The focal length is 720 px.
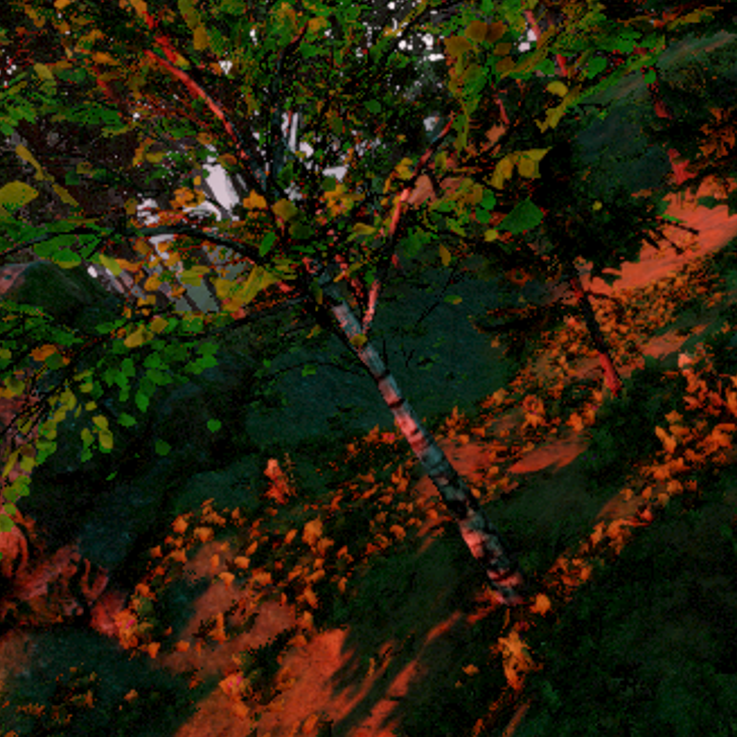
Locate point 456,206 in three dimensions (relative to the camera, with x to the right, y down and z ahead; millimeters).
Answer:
(665, -1166, 5183)

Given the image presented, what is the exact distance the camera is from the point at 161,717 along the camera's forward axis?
9.01 m

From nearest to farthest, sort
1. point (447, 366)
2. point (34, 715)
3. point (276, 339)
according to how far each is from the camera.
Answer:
point (34, 715) < point (447, 366) < point (276, 339)

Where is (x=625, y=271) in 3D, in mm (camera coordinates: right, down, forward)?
(7199, -2698, 19145)

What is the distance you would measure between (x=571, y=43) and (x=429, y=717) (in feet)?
19.4

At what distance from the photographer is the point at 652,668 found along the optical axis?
193 inches

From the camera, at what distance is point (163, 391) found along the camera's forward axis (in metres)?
13.8

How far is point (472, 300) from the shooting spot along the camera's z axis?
68.5 ft

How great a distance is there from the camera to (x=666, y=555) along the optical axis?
593 centimetres

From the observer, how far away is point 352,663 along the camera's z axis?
8.33m

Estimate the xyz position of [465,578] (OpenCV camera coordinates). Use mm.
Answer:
(1170, 2442, 8275)

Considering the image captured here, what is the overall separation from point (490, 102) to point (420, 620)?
7.78 m

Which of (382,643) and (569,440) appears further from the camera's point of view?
(569,440)

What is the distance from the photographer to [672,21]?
471 cm

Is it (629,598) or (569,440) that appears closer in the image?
(629,598)

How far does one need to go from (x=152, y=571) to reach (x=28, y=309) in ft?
19.6

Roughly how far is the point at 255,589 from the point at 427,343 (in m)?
9.83

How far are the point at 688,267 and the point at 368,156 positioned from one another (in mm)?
8679

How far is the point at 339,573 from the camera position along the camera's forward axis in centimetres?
953

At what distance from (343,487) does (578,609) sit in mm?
5774

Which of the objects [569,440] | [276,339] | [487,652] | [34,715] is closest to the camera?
[487,652]

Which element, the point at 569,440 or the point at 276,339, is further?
the point at 276,339

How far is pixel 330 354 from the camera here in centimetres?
1738
